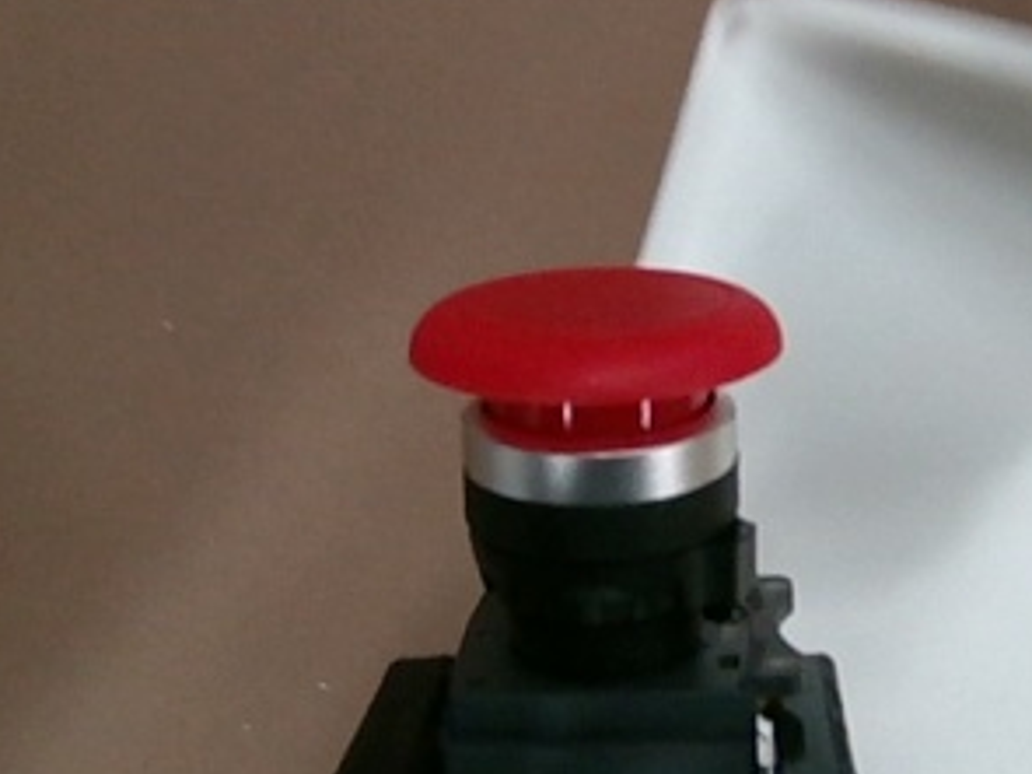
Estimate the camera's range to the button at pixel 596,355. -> It's 5.2 inches away.
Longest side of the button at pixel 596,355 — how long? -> 1.5 inches, roughly.
